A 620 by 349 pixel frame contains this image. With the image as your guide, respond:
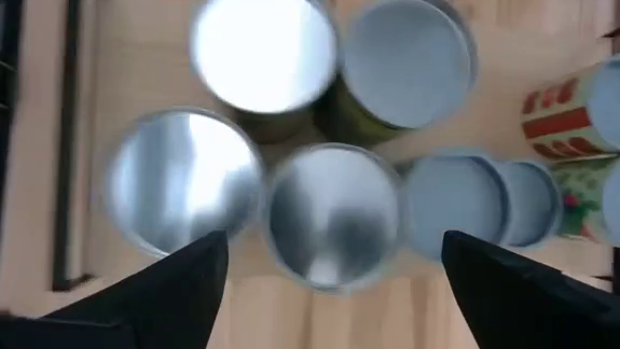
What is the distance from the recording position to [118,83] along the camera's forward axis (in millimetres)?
239

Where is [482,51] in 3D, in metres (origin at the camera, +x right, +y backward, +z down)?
(0.135, -0.275, -0.096)

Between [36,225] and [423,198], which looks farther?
[36,225]

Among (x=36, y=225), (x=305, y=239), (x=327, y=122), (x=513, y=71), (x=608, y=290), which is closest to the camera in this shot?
(x=305, y=239)

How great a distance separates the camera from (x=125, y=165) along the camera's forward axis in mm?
151

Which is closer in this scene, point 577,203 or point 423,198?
point 423,198

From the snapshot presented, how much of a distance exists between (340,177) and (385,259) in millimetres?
42

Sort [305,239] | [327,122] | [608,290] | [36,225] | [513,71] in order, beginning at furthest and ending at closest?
[608,290] > [36,225] > [513,71] > [327,122] > [305,239]

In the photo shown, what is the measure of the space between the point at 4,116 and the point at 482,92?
1.469 ft

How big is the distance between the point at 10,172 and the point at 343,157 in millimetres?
374

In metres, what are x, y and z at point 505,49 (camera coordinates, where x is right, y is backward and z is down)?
(0.154, -0.277, -0.099)

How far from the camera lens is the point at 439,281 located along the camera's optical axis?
16.43 inches

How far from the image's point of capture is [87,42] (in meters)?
0.234

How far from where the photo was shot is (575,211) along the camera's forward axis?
237 mm

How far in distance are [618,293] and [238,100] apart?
547mm

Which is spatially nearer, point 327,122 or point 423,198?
point 423,198

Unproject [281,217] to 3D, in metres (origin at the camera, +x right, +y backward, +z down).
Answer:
(-0.012, -0.154, 0.019)

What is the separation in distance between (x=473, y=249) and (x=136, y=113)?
8.97 inches

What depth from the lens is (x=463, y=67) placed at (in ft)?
0.550

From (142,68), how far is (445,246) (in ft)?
0.748

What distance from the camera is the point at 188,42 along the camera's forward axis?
0.247 metres

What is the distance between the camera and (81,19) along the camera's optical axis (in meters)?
0.221

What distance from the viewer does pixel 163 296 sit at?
0.066 metres
